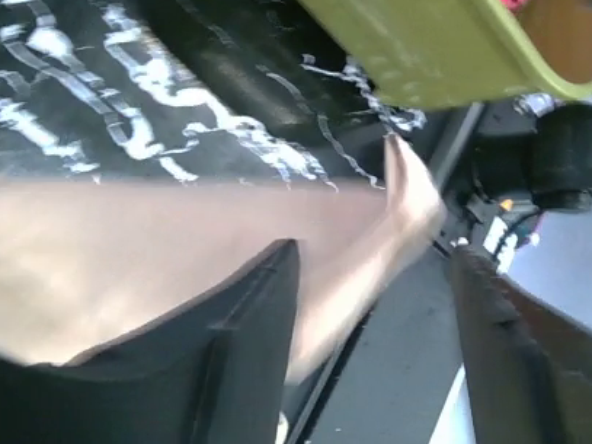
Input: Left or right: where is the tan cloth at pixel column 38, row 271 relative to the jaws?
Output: left
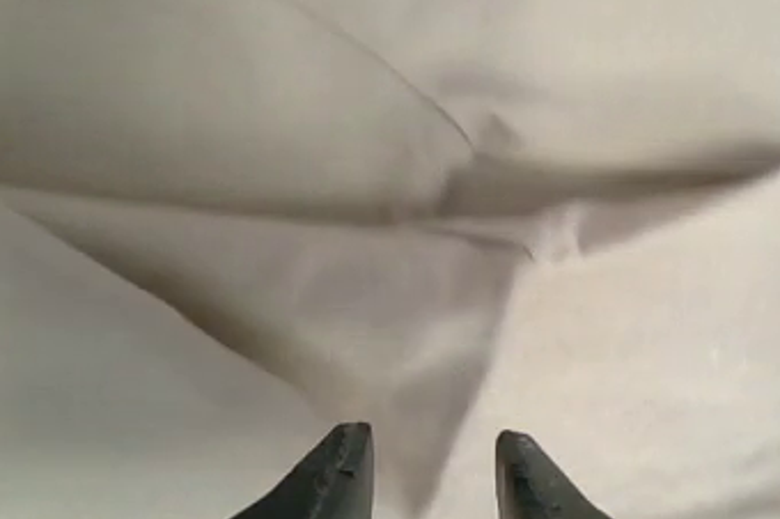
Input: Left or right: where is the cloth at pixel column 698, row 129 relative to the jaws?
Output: right
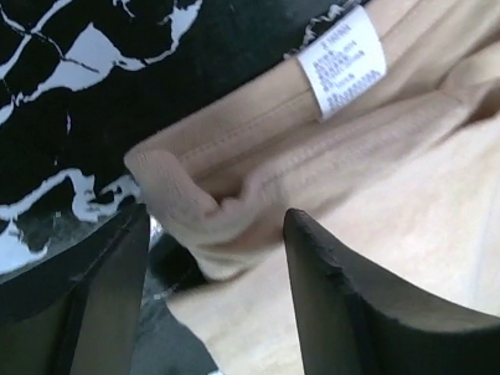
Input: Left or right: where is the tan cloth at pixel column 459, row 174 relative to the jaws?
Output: right
